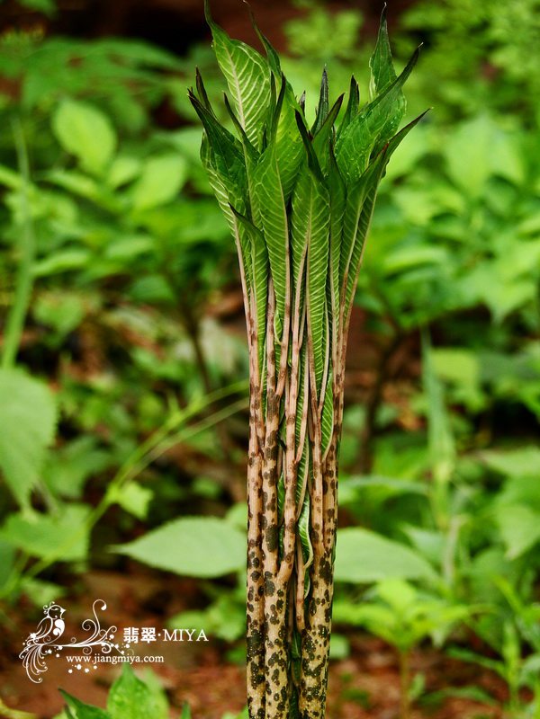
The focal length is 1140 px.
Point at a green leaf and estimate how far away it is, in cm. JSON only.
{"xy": [316, 257], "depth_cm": 47.0}
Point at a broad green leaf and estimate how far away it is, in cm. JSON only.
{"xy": [274, 225], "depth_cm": 46.8}
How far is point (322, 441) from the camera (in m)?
0.476
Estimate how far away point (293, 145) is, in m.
0.459
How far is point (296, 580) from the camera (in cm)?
47.3
